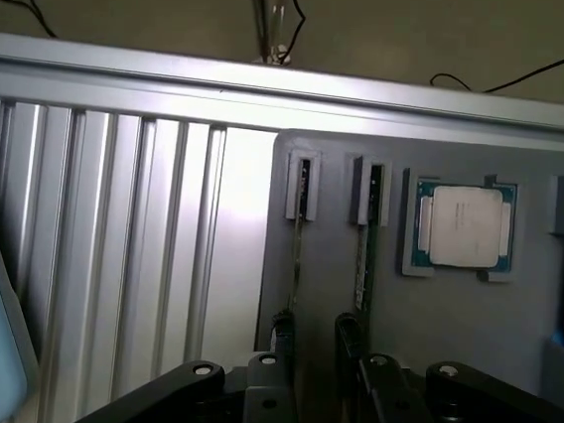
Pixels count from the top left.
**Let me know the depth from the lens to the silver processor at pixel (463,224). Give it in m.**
It's about 0.204m away.

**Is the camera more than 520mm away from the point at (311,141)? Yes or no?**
no

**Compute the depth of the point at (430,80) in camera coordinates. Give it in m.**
About 1.075m.

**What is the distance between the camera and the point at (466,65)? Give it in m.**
Around 1.078m.

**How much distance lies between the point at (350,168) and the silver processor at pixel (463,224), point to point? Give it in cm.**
Estimated: 6.7cm.

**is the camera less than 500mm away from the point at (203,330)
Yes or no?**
yes

